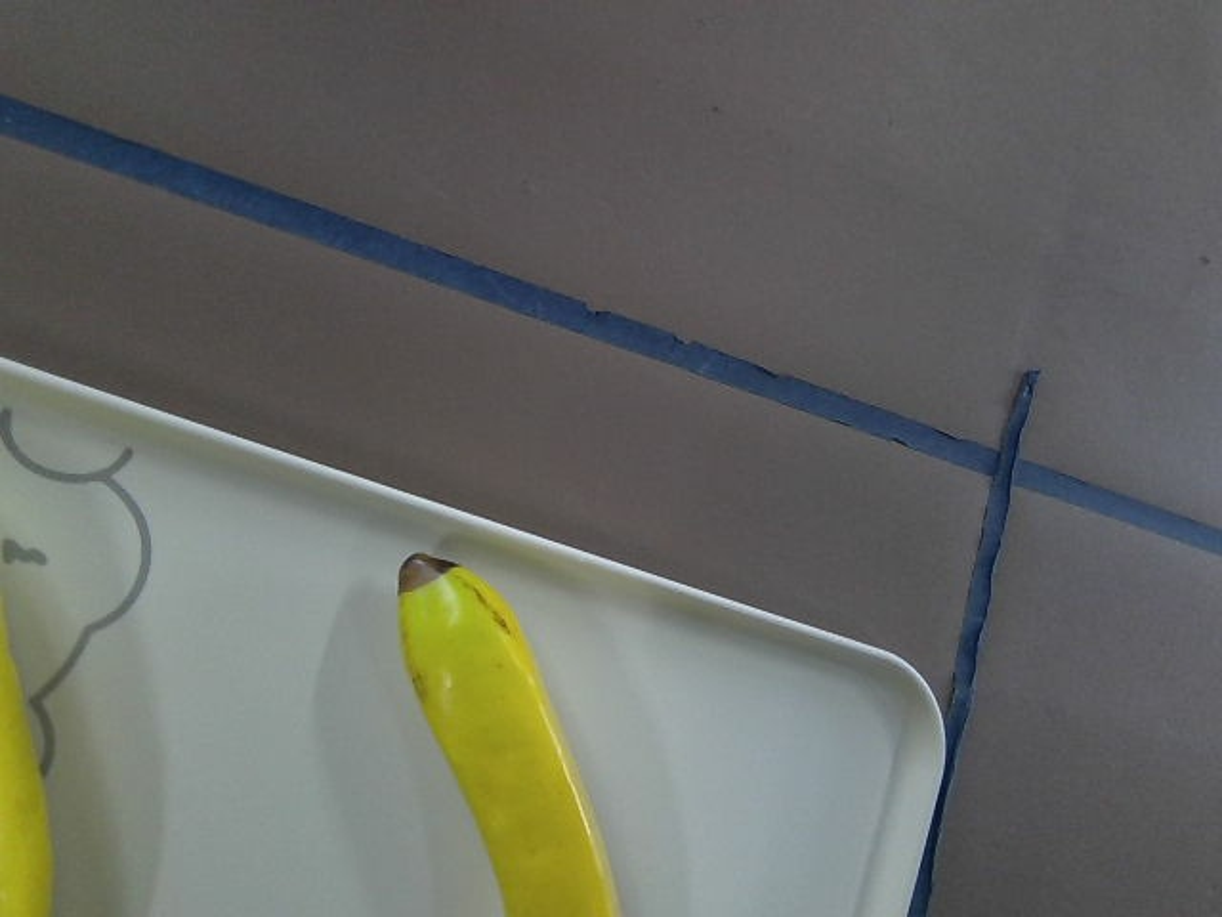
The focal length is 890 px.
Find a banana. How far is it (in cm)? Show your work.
Position in the image: (468, 658)
Endpoints: (450, 761), (556, 719)
Span in pixels = √((556 − 450)² + (761 − 719)²) = 114 px
Actual span ≈ 2.9 cm
Distance from the camera = focal length × actual span ÷ span in pixels = 890 × 2.9 ÷ 114 = 22.6 cm
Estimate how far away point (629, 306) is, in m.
0.280
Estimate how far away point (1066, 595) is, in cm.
33.2
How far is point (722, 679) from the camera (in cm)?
28.3
